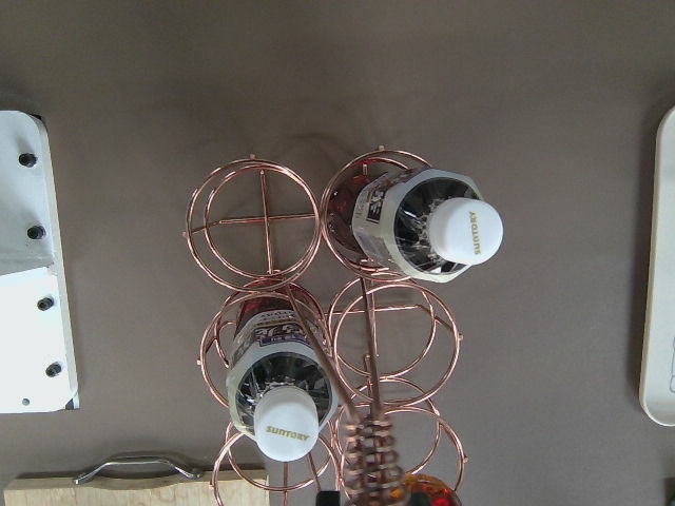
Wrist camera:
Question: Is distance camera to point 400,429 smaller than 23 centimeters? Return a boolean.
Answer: False

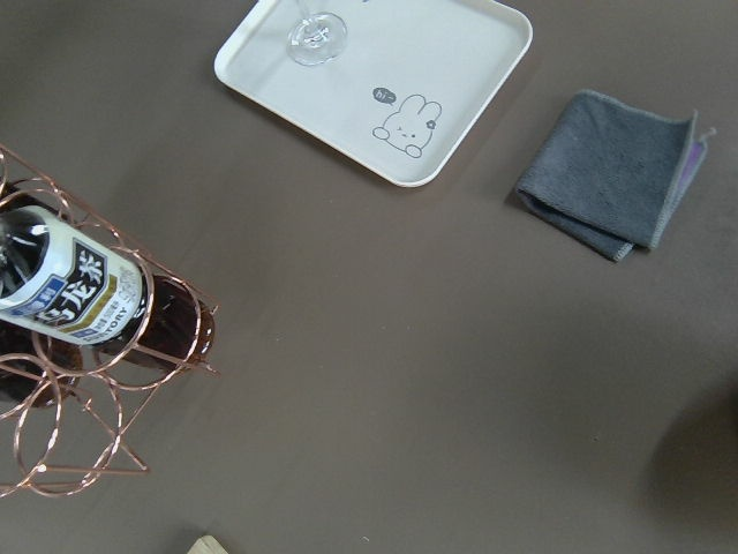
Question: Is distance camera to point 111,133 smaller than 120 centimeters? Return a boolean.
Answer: True

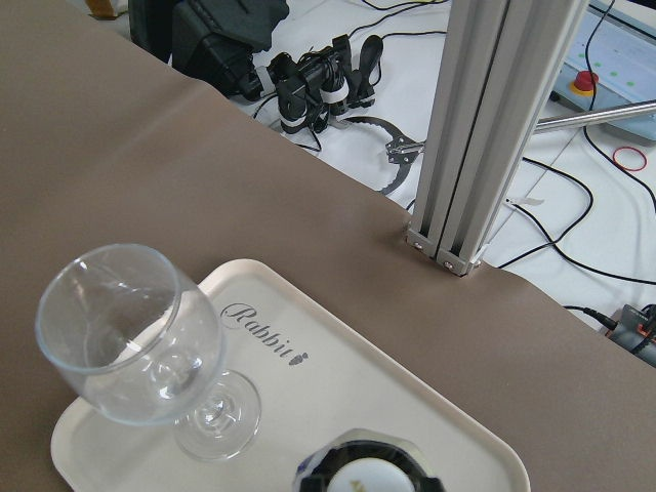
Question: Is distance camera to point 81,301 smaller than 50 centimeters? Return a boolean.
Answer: True

